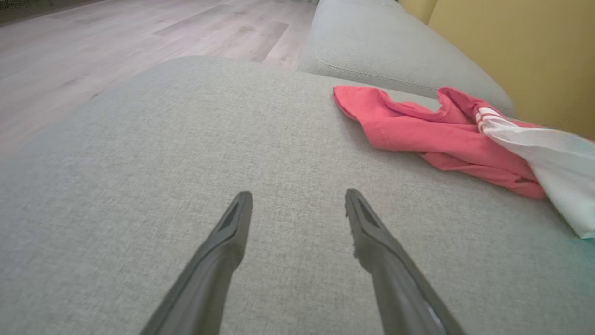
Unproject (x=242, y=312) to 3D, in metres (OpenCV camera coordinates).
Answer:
(-0.031, 0.082, 0.129)

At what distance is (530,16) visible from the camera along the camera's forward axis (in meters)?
0.64

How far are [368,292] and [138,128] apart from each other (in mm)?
245

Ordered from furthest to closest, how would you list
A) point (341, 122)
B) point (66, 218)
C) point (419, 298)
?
1. point (341, 122)
2. point (66, 218)
3. point (419, 298)

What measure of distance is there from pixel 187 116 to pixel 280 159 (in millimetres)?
115

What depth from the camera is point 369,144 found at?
24.5 centimetres

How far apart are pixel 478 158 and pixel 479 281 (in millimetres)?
109

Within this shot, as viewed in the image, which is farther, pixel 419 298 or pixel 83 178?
pixel 83 178

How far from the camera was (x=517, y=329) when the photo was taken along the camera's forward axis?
137mm

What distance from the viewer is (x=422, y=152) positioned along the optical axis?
23.0 centimetres

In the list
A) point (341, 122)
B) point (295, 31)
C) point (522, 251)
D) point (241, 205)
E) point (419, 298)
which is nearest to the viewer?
point (419, 298)

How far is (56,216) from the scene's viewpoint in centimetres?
15.3

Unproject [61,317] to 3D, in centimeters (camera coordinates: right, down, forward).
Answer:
(-12.7, 8.1, 11.6)

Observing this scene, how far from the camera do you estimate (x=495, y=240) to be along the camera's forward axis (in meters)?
0.18

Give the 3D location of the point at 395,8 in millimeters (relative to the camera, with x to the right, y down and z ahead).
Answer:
(554, -894, 1337)

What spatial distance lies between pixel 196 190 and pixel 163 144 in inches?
2.61

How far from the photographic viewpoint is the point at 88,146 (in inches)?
8.03

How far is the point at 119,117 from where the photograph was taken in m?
0.24

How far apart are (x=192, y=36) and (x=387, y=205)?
1.75 metres

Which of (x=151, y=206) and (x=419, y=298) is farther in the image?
(x=151, y=206)

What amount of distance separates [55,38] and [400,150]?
1823 millimetres

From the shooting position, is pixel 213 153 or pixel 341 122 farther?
pixel 341 122

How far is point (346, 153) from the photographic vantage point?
0.754 ft
